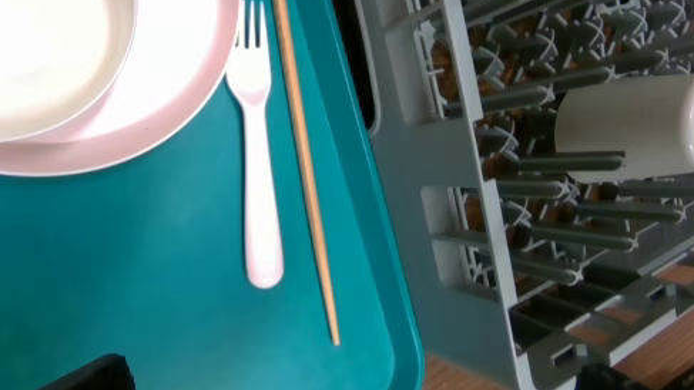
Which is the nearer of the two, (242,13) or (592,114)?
(242,13)

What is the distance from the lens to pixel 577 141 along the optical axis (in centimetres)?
31.4

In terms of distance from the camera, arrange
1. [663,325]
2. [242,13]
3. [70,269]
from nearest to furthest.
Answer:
[70,269] → [242,13] → [663,325]

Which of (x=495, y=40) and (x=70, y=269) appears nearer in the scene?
(x=70, y=269)

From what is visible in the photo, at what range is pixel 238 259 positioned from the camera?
270 millimetres

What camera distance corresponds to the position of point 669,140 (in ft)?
0.878

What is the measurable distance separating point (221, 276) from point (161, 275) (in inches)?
1.27

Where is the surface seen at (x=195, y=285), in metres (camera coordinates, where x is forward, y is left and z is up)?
(0.260, 0.085, -0.051)

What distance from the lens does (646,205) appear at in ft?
1.072

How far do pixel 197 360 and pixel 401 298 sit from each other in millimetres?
132

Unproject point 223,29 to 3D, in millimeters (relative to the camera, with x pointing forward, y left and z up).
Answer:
(247, 65, 87)

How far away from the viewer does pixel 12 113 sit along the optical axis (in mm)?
217

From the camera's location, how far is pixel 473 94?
213 millimetres

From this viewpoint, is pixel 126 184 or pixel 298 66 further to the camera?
pixel 298 66

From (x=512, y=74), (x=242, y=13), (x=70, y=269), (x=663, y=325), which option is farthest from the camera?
(x=512, y=74)

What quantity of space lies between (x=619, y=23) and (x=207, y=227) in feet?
1.162

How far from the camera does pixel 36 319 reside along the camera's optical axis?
0.228 m

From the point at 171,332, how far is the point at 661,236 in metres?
0.387

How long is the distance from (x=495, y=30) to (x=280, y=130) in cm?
17.0

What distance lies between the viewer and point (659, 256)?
356mm

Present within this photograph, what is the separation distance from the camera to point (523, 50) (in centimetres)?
33.5

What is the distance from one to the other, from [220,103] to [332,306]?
5.55 inches

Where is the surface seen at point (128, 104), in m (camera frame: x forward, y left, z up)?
(0.238, 0.111, 0.046)
